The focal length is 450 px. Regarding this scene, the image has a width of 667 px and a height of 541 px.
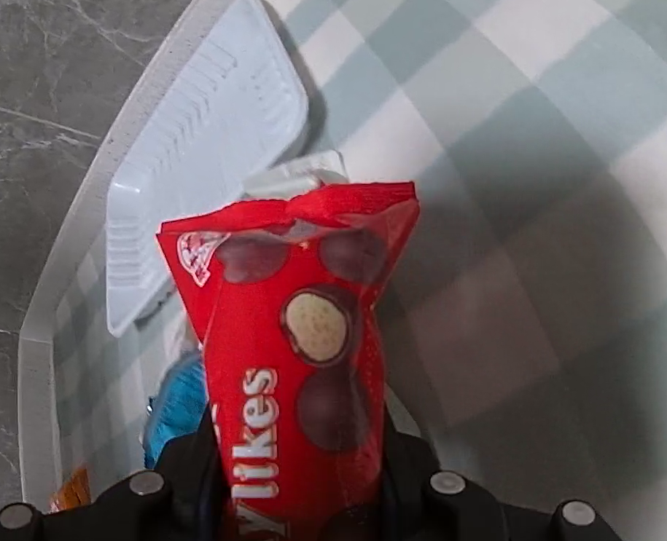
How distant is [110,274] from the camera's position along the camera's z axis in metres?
0.399

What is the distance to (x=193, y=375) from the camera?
238mm

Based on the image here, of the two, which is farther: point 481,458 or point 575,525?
point 481,458

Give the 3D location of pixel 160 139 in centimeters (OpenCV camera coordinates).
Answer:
(-17.6, -13.7, 42.0)

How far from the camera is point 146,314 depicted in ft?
1.184

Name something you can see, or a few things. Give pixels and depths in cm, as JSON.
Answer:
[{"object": "tray", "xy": [205, 167], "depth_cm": 36.3}]

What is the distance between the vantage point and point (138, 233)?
1.431 ft

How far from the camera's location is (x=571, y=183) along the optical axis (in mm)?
153

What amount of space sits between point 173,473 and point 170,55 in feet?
1.279

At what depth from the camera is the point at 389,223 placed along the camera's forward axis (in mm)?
107

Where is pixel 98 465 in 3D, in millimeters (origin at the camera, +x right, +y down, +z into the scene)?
(-268, 225, 426)

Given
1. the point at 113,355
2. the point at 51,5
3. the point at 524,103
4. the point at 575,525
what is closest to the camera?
the point at 575,525

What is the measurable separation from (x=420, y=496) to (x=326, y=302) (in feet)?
0.147

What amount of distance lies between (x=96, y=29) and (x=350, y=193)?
0.360 meters

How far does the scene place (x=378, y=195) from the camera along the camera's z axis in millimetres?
119

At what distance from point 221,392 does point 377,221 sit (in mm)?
53

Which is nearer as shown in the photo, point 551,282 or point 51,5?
point 551,282

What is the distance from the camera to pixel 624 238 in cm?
13.5
